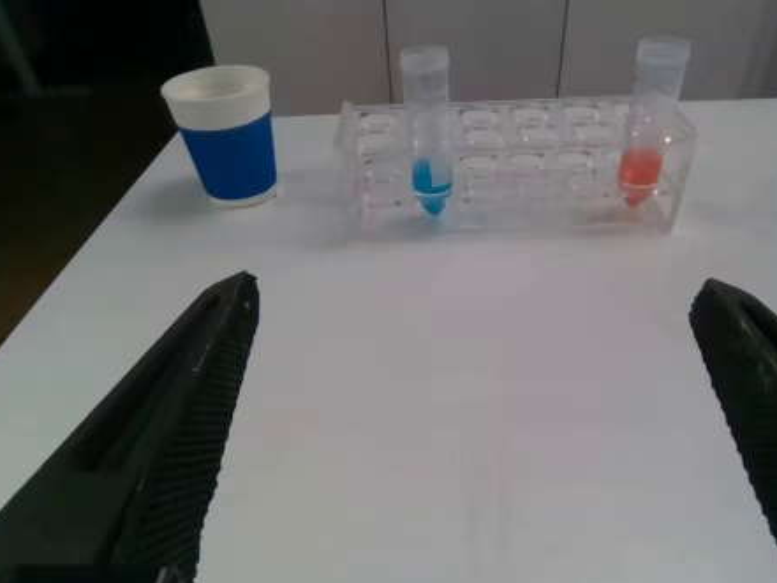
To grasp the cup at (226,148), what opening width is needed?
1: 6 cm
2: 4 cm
1
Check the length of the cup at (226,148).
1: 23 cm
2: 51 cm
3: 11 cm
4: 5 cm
3
